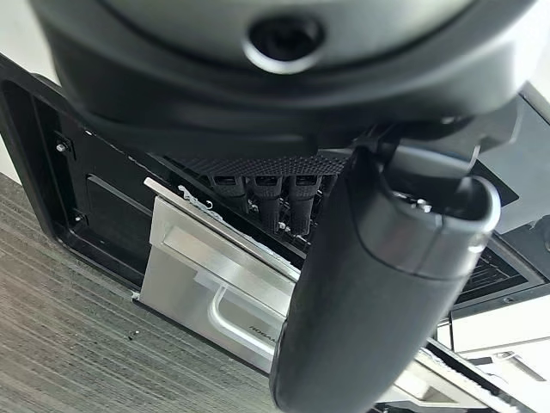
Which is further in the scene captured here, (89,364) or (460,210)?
(89,364)

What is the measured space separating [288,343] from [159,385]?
0.717 m

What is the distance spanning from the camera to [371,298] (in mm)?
65

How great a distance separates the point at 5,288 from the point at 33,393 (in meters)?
0.234

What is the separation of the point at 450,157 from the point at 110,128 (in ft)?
0.249

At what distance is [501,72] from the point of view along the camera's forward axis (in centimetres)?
4.7

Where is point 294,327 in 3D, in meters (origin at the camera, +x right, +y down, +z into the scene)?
(0.002, 0.036, 0.083)

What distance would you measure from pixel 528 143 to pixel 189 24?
27.4 centimetres

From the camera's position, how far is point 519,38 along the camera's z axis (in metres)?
0.042

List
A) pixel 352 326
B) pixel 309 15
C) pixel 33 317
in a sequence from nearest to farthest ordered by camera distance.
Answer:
1. pixel 309 15
2. pixel 352 326
3. pixel 33 317

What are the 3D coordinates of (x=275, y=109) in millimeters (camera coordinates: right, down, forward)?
(-2, -22, 54)

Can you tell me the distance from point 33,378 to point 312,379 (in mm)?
784

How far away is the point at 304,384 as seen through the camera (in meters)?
0.083

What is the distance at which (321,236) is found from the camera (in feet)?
0.230

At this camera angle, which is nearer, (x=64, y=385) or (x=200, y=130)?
(x=200, y=130)

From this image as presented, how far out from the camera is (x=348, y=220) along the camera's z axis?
6.2 centimetres

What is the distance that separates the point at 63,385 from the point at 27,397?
0.071 meters

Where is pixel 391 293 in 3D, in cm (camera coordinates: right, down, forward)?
(2.5, 1.9, 6.3)

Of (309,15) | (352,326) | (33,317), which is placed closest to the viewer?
(309,15)

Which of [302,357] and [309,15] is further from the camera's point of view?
[302,357]

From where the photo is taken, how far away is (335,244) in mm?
66

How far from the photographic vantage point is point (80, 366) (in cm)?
57.8

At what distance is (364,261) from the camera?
6.2 cm
